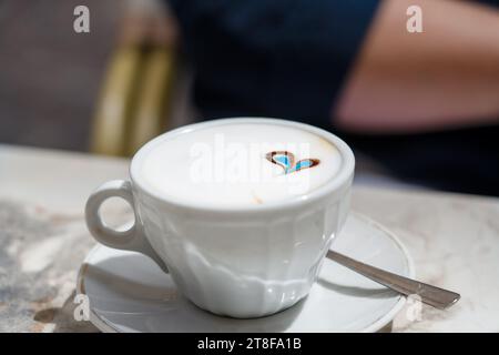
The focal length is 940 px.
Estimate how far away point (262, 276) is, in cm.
39.5
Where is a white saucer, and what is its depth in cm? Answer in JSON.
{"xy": [319, 311], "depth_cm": 41.3}
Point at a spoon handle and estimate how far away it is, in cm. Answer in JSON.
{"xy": [399, 282], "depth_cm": 42.1}
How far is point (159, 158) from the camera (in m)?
0.425
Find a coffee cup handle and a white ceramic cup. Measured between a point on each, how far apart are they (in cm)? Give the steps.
Coffee cup handle: pixel (114, 235), depth ≈ 43.2 cm
White ceramic cup: pixel (232, 237), depth ≈ 37.9 cm
Difference in the image plane ≈ 5.5 cm
Depth difference = 43.2 - 37.9 = 5.3 cm
Distance = √(difference in the image plane² + depth difference²) = √(5.5² + 5.3²) = 7.6 cm
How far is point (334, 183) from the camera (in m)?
0.390
